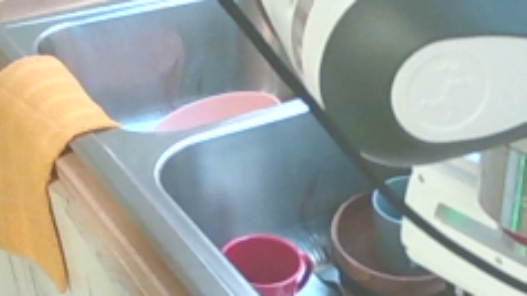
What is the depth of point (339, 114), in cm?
36.1
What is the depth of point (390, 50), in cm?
33.7
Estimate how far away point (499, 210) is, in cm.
44.1
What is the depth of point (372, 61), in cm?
34.1
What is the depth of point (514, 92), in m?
0.354
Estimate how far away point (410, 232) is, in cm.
54.5
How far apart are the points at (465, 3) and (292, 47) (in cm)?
9.6
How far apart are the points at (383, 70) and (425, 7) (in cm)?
2.8
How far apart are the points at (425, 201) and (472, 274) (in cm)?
5.1
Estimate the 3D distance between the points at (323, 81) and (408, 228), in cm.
20.3
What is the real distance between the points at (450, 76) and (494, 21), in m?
0.027
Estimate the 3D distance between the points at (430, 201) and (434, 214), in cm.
0.9
